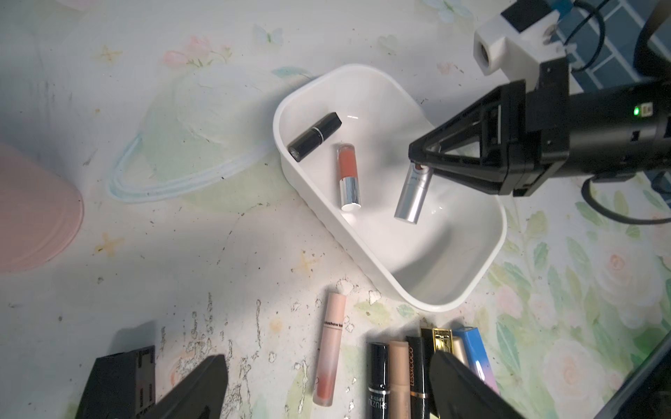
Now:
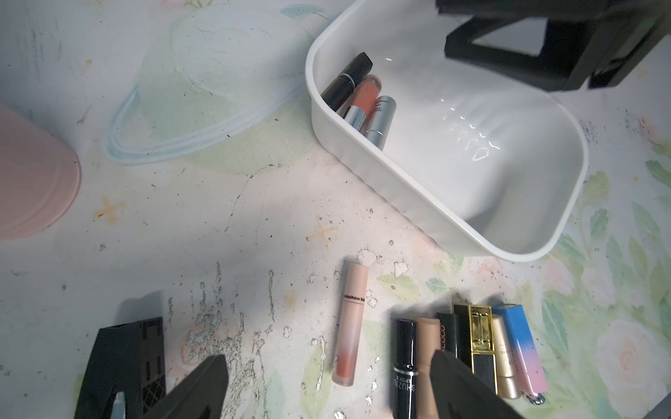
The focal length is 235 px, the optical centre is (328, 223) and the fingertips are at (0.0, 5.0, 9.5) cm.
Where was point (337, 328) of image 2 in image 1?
[317, 352]
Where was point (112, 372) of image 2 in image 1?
[107, 400]
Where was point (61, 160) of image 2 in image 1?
[67, 199]
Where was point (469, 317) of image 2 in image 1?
[432, 339]
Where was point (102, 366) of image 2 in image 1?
[98, 394]
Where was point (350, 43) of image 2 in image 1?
[324, 102]
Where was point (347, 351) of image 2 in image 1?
[327, 373]
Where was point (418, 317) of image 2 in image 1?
[390, 341]
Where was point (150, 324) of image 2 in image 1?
[145, 353]
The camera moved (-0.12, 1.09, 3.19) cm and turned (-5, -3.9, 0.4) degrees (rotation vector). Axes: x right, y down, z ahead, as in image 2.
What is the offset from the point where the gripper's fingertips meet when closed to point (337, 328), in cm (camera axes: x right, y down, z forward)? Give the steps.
In image 1: (317, 352)
Lens distortion: small
Corrected for the turn = (317, 352) rotated by (5, 3.9, -0.4) degrees = (334, 326)
Disparity in x = 334 - 337 = -3 px, too small to triangulate
Depth by eye ≈ 21.4 cm
Right of the camera ≈ 0.8 cm
Down from the camera ≈ 8.8 cm
From the fingertips = (right, down, depth) - fingertips = (0.8, 8.8, 21.4) - (0.0, 5.0, 9.5) = (0.8, 3.8, 11.9) cm
Between the fingers? no
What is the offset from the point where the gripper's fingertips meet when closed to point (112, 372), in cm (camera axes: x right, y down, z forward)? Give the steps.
In image 1: (107, 400)
Lens distortion: small
Corrected for the turn = (107, 400) rotated by (5, 3.9, -0.4) degrees = (147, 362)
Disparity in x = 147 - 112 = 35 px
Pixels from centre = 147 - 328 = -181 px
Depth = (focal length × move right - pixels from centre × move ahead) / disparity = (235 × (-0.12) - (-181) × 3.19) / 35 = (-28.2 - (-577.39)) / 35 = 549.19 / 35 = 15.7 cm
Right of the camera ≈ -14.5 cm
Down from the camera ≈ 9.3 cm
From the fingertips = (right, down, depth) - fingertips = (-14.5, 9.3, 15.7) - (0.0, 5.0, 9.5) = (-14.5, 4.3, 6.2) cm
Between the fingers? no
